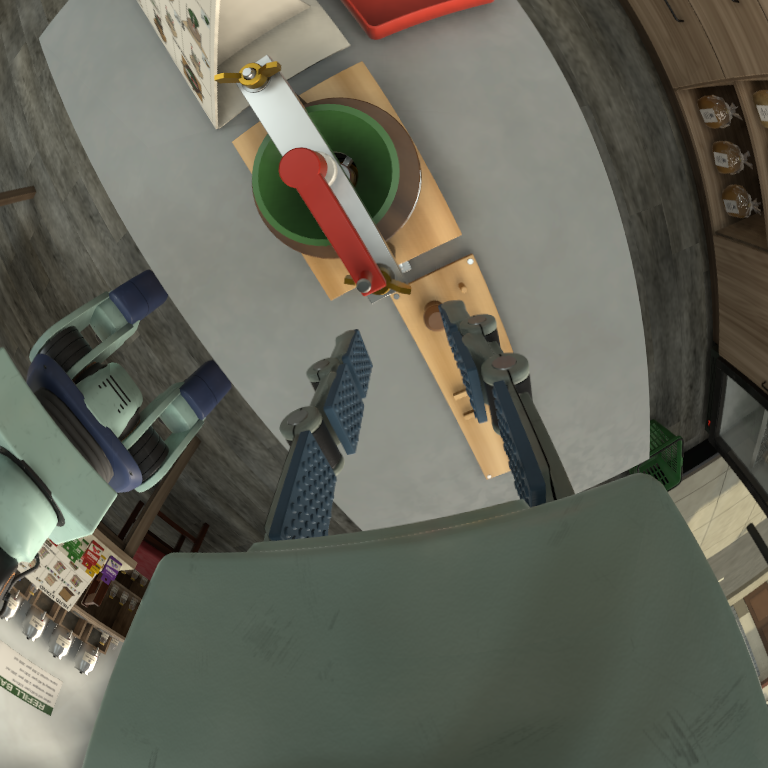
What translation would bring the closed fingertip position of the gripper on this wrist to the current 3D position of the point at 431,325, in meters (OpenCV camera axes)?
(0.045, -0.053, 0.232)

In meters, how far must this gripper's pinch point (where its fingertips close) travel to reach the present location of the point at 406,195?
0.164

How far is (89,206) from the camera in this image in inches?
40.22

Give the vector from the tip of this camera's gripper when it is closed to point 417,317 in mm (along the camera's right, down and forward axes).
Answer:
(33, -70, 271)

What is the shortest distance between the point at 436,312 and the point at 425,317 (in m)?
0.015

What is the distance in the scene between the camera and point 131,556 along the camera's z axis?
3.309 ft

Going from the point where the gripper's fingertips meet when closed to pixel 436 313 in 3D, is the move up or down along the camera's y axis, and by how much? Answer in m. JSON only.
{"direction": "up", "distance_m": 0.066}

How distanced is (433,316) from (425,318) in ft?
0.035

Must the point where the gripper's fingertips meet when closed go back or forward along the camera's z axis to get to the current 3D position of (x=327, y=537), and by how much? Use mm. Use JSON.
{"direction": "back", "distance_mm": 111}

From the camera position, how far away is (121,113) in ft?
0.949

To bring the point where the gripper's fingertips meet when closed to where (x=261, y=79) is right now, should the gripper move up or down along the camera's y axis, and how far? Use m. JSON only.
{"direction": "up", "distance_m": 0.184}

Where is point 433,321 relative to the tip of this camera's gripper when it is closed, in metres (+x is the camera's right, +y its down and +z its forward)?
(0.047, -0.058, 0.229)

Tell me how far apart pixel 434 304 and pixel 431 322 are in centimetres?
2.3

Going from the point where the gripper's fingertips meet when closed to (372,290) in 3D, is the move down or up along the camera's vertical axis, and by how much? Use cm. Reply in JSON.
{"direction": "up", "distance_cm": 4.0}

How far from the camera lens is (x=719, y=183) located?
0.759 m

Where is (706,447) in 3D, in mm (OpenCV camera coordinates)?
(2036, 401, 1513)

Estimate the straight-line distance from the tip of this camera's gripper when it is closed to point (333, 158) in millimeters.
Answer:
144

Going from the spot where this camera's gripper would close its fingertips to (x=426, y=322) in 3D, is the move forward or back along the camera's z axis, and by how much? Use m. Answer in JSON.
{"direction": "forward", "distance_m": 0.233}

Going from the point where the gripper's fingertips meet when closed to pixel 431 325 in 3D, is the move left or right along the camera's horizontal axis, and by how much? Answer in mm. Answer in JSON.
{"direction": "right", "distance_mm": 45}

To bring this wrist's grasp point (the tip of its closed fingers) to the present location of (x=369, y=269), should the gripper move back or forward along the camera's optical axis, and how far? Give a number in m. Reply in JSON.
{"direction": "forward", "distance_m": 0.025}
